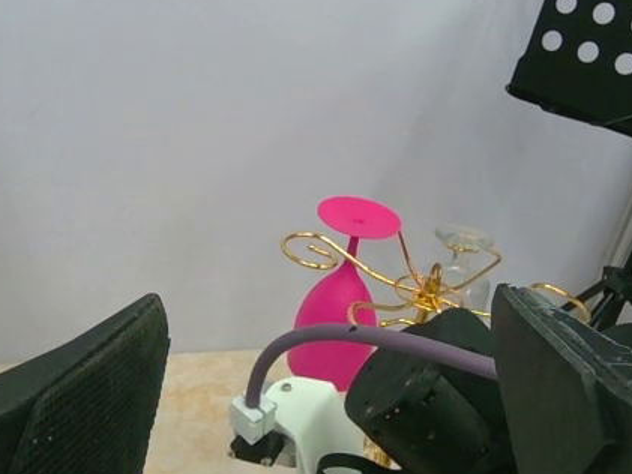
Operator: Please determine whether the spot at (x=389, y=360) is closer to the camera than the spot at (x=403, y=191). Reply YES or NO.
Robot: YES
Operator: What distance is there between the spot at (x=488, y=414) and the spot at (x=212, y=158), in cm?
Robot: 58.7
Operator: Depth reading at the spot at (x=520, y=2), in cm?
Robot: 84.4
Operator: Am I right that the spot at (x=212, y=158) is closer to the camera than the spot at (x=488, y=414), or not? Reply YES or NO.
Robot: NO
